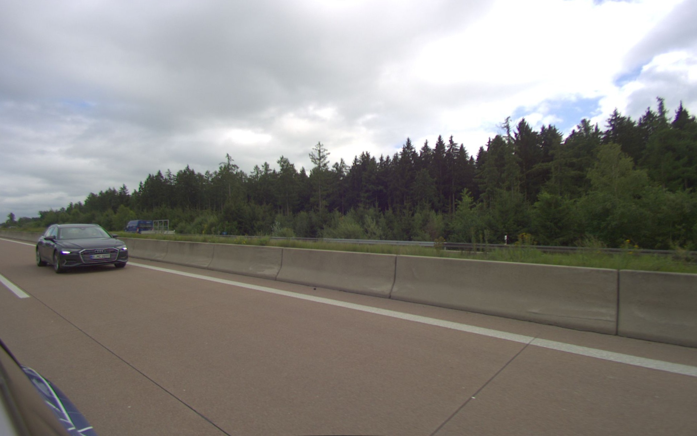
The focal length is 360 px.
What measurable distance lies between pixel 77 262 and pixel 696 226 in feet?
145

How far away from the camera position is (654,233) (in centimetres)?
3078

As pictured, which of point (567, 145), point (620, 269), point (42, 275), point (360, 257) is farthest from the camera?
point (567, 145)

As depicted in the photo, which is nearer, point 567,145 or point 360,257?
point 360,257

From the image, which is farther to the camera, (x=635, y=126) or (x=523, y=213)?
(x=635, y=126)

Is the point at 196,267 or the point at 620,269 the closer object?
the point at 620,269

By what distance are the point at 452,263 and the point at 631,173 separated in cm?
3482

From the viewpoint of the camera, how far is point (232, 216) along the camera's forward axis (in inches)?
3115

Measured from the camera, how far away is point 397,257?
7062mm

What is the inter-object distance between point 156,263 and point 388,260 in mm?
10394

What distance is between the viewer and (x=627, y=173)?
33.7 metres

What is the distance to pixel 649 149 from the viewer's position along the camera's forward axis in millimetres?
62213

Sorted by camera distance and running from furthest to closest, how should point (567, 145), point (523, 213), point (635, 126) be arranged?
point (635, 126) > point (567, 145) > point (523, 213)

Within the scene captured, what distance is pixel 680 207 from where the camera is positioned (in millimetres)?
30289

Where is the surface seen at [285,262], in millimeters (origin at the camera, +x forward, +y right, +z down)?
(9244, -1477, 1132)

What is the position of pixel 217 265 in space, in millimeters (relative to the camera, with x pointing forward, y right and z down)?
(11284, -3911, 1458)

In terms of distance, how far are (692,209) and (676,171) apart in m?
37.6

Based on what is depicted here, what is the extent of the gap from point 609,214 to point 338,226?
3254 cm

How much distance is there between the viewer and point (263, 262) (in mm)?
9819

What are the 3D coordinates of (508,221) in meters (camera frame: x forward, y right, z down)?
(38.62, 17.60, 0.44)

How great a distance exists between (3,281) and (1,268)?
4.15 metres

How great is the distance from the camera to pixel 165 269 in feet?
39.3

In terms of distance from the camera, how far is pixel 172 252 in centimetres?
1359
